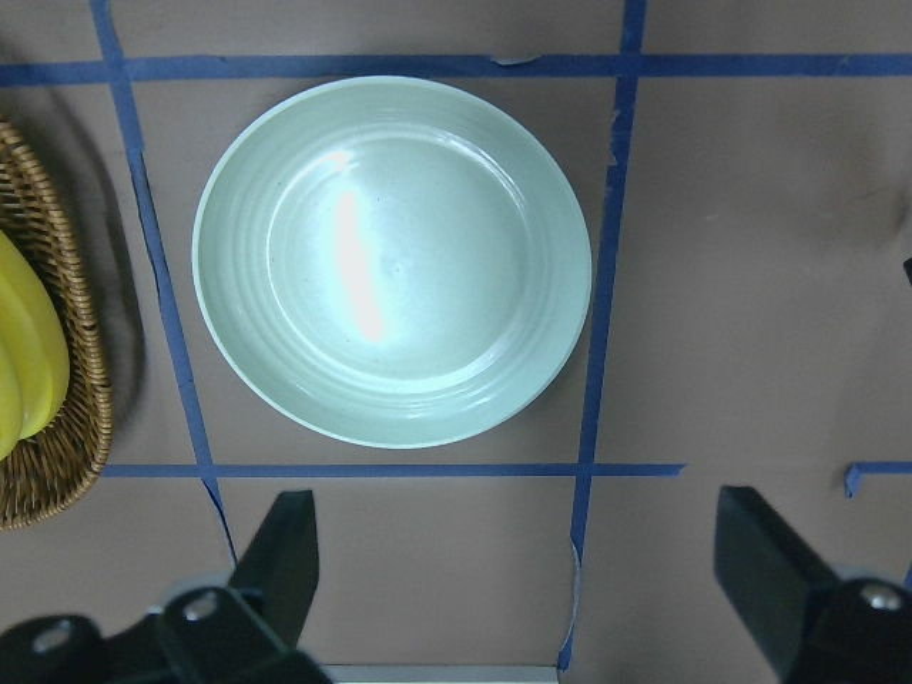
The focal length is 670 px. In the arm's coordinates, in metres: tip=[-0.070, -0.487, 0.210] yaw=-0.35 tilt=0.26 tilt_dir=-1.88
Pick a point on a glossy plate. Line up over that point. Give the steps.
Glossy plate: at (394, 257)
Going straight down, the gripper lands at: (492, 240)
Error right in the picture ≈ -0.050 m
Error up in the picture ≈ -0.008 m
Picture right, in the arm's axes = (cos(yaw), sin(yaw)) = (cos(-0.35), sin(-0.35)) = (0.939, -0.343)
Picture up, in the arm's axes = (-sin(yaw), cos(yaw)) = (0.343, 0.939)
Move = error right × picture right + error up × picture up = -0.050 × (0.939, -0.343) + (-0.008) × (0.343, 0.939) = (-0.050, 0.010) m
Target = tip + move = (-0.070, -0.487) + (-0.050, 0.010) = (-0.120, -0.477) m
Distance to move = √((-0.050)² + 0.010²) = 0.051 m
Lined up before the move (within 0.02 m)? 0.051 ≥ 0.02, so no
